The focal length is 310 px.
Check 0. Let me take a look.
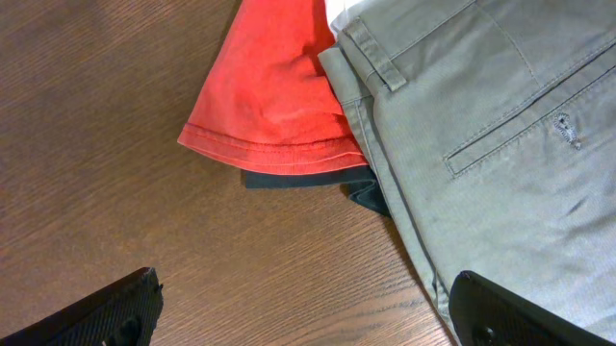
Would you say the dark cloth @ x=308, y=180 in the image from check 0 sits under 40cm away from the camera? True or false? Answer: true
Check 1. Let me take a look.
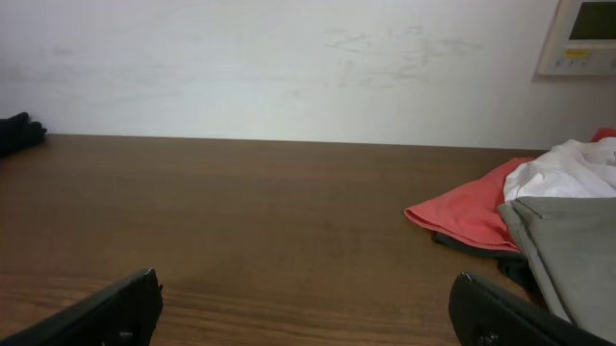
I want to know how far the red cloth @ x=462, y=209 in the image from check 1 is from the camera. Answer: It's roughly 40.7cm from the lens.
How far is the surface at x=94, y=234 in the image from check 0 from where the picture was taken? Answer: Maybe 23.0cm.
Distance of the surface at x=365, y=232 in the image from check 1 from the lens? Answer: 38.8cm or so.
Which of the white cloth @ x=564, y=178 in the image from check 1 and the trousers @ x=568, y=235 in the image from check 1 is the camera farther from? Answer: Farther: the white cloth
